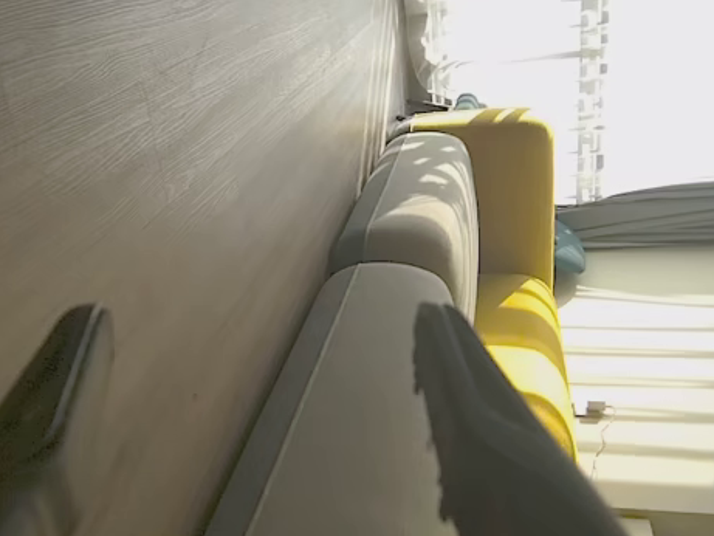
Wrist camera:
Q: Work out how far the surface at (335,507) is from the surface at (662,16). Use meters.
A: 3.25
Q: What distance separates the surface at (39,85) from the camera? Use meters.
A: 0.78
Q: depth of the surface at (262,402)
Use meters.
A: 1.52
Q: What depth would a depth sensor at the camera report for the surface at (564,284)? Use meters.
A: 3.62
Q: does the surface at (697,203) sit further than 8.3 metres away from the lens
Return a boolean.
A: False
Q: distance from the surface at (262,402) to the surface at (564,284)? Use meters.
A: 2.39
Q: How far are the surface at (429,149) and the surface at (697,203) from each other? Use meters.
A: 1.83
Q: Compute the depth of the surface at (335,507) in camera coordinates. Use meters.
A: 1.13
